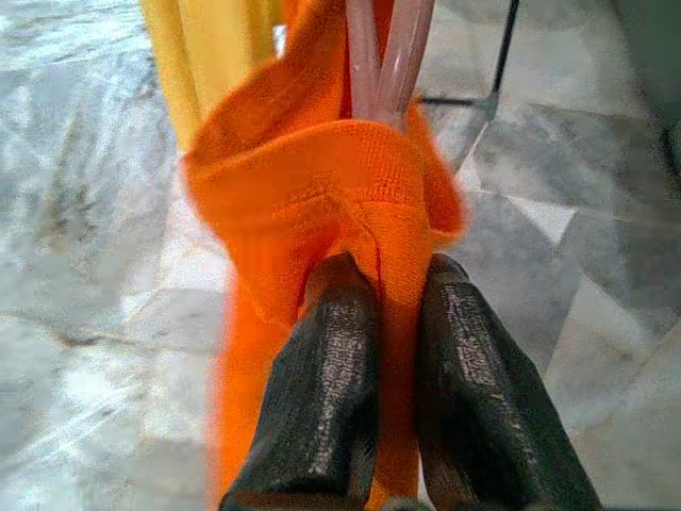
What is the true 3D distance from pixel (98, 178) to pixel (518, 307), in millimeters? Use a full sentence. The direct distance between pixel (98, 178) and pixel (518, 307) works out to 971 mm.
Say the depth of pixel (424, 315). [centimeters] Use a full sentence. The camera is separated from pixel (424, 315) by 6.8 cm.
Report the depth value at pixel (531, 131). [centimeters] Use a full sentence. From the lens, pixel (531, 131) is about 98.2 cm away.
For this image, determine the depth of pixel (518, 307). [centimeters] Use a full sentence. In this image, the depth of pixel (518, 307) is roughly 79.7 cm.
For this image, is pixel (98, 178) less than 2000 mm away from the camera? yes
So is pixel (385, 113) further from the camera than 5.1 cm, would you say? yes
